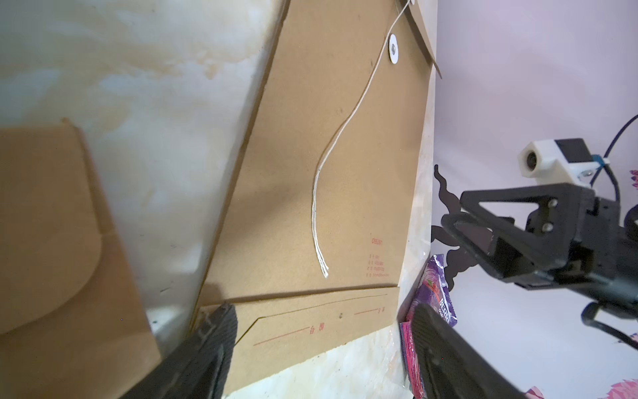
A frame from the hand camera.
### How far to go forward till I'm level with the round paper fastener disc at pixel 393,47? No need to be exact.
0.18 m

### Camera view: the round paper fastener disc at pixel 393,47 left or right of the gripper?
right

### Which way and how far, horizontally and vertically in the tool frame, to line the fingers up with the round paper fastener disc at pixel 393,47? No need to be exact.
right 0.07 m and up 0.11 m

